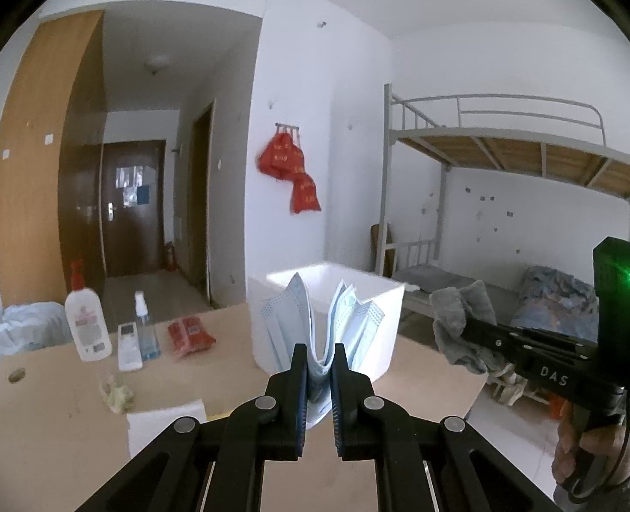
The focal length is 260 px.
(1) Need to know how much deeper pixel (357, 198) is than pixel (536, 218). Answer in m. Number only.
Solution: 0.80
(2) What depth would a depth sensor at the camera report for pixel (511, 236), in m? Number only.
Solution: 1.73
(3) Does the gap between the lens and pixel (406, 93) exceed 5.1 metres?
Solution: no
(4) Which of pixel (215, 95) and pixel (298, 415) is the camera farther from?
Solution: pixel (215, 95)
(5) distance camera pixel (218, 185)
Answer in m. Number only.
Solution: 2.03
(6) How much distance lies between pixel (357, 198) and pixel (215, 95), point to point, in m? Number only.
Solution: 1.70
